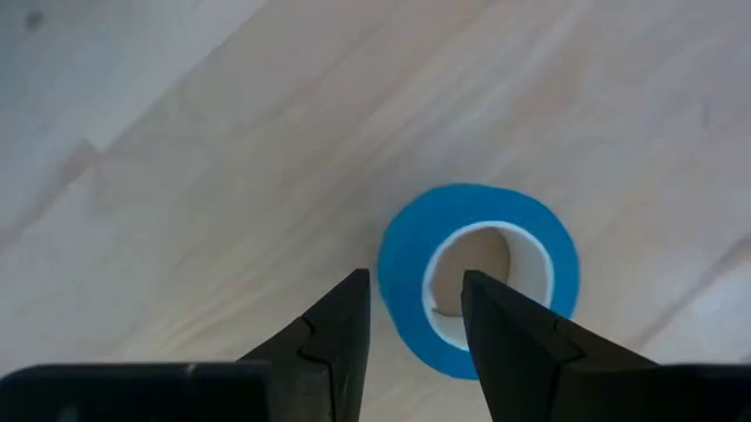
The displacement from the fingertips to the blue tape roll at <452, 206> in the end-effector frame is 12 mm to the right, 18 mm up and 13 mm forward.
